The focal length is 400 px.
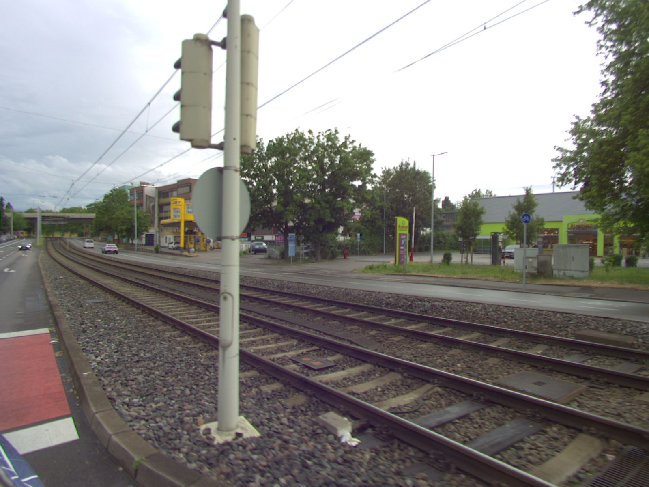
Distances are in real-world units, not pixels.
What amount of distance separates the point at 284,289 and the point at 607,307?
10.4 metres

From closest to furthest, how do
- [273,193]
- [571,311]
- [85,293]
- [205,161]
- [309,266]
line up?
[205,161] < [571,311] < [85,293] < [309,266] < [273,193]

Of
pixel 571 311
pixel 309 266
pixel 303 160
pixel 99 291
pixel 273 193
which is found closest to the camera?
pixel 571 311

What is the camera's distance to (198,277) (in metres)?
20.9

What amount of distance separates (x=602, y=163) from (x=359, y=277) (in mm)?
12564

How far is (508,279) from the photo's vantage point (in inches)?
760

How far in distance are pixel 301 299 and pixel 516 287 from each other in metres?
9.72

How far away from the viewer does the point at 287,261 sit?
125 feet

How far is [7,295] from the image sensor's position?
12.7 metres

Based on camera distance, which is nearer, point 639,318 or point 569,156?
point 639,318

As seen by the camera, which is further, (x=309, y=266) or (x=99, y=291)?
(x=309, y=266)

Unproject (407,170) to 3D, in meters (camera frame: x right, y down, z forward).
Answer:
(11.31, -9.68, 55.21)

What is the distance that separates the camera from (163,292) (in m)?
14.7

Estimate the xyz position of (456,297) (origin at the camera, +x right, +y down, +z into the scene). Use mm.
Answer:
(4132, 1645, 12778)

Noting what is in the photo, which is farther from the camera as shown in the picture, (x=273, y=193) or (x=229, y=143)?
(x=273, y=193)

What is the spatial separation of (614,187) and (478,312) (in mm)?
11076

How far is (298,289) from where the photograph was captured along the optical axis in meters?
14.8

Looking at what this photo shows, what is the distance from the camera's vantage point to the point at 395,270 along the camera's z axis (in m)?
25.1

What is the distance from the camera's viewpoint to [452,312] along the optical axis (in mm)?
9646

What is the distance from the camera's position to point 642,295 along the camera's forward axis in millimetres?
14307

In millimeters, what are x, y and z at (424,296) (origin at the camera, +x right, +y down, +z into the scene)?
(3240, 1645, 13169)

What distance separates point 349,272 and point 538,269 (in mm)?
11375

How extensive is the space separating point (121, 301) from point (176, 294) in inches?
67.0
